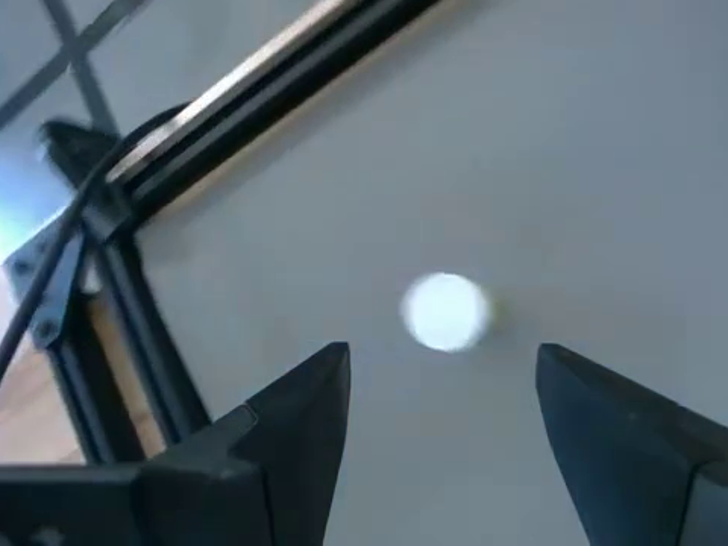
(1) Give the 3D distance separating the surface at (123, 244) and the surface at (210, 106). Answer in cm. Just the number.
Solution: 9.7
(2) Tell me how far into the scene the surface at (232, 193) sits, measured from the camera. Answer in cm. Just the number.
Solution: 28.2
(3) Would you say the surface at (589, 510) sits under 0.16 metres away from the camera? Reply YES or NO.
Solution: YES
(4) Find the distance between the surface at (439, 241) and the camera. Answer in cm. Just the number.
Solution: 23.5
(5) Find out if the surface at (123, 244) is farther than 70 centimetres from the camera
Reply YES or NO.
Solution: NO
